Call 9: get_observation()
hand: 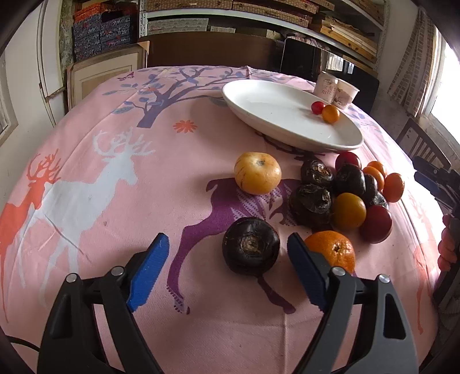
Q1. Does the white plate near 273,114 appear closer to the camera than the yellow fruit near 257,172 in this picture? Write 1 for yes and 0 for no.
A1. 0

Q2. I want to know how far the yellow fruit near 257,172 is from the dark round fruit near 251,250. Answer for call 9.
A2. 0.064 metres.

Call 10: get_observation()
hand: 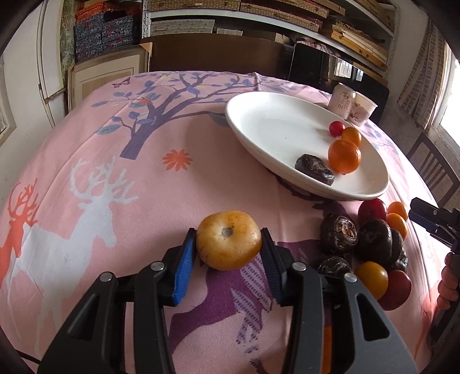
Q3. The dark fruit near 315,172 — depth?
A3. 0.150 metres.

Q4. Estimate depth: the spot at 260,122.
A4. 0.248 metres.

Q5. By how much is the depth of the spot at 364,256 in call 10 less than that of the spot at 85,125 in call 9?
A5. 0.091 metres.

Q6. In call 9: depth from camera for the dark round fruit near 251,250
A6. 0.111 metres.

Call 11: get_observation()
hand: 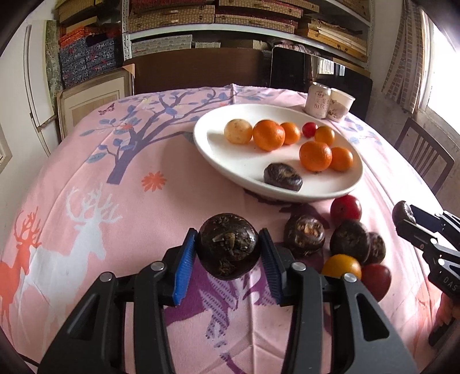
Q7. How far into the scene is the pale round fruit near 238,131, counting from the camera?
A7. 0.238 metres.

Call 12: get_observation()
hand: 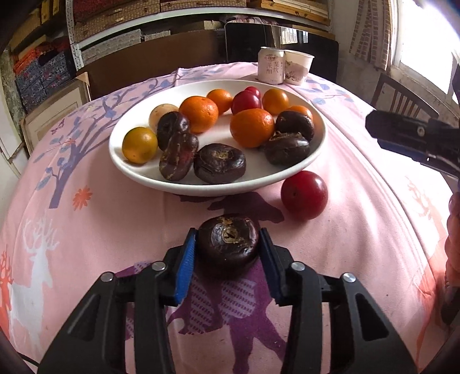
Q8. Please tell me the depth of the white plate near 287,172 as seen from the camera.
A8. 0.116 metres.

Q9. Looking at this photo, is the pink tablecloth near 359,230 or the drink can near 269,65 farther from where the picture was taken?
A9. The drink can.

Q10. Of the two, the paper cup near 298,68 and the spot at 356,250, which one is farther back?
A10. The paper cup near 298,68.

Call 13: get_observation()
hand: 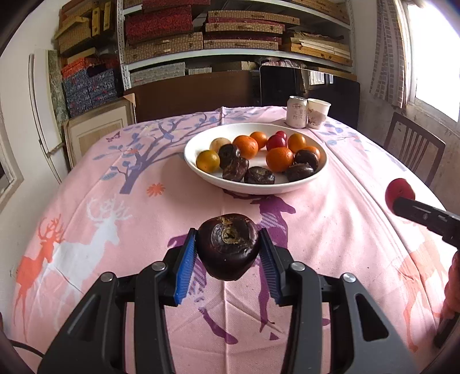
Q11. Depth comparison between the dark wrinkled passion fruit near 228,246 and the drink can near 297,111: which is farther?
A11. The drink can.

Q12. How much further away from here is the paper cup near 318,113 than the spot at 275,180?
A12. 0.167 metres.

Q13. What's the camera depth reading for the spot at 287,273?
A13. 0.074 metres.

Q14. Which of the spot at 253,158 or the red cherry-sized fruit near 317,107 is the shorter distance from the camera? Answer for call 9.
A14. The spot at 253,158.

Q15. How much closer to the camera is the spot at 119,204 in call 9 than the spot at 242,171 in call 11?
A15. 0.074 metres.

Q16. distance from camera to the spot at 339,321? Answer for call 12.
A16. 0.047 metres.

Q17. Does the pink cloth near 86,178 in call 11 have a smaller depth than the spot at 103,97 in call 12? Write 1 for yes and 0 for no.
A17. 1

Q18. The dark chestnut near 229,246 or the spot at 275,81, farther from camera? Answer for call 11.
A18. The spot at 275,81.

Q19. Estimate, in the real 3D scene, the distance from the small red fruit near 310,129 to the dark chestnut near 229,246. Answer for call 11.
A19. 0.272 metres.

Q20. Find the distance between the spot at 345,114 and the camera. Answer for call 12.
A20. 0.253 metres.

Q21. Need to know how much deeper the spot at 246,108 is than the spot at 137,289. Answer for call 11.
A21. 0.256 metres.

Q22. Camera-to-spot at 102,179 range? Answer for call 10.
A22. 0.152 metres.

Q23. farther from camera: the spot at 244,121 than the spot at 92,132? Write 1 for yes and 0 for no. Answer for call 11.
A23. 0

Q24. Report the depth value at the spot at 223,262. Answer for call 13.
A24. 0.098 metres.

